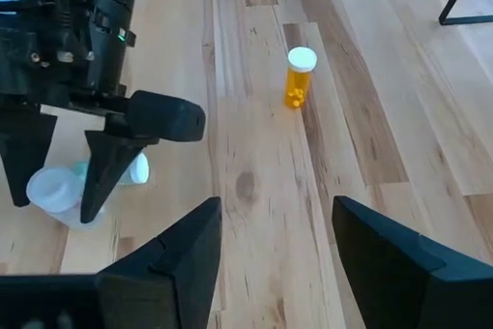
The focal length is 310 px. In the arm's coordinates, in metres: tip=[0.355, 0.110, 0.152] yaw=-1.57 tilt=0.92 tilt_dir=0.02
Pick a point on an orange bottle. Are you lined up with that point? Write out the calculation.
Orange bottle: at (301, 57)
Spot straight below the gripper: (272, 286)
Error right in the image ≈ 0.030 m
Error up in the image ≈ 0.183 m
Image right, in the arm's axes = (cos(yaw), sin(yaw)) = (cos(-1.57), sin(-1.57)) = (0.001, -1.000)
Image up, in the arm's axes = (-sin(yaw), cos(yaw)) = (1.000, 0.001)
Move = error right × image right + error up × image up = 0.030 × (0.001, -1.000) + 0.183 × (1.000, 0.001) = (0.183, -0.030) m
Goal = tip + move = (0.355, 0.110) + (0.183, -0.030) = (0.538, 0.080) m
Distance to move = √(0.183² + (-0.030)²) = 0.185 m
Lined up (within 0.02 m)? 0.185 ≥ 0.02, so no
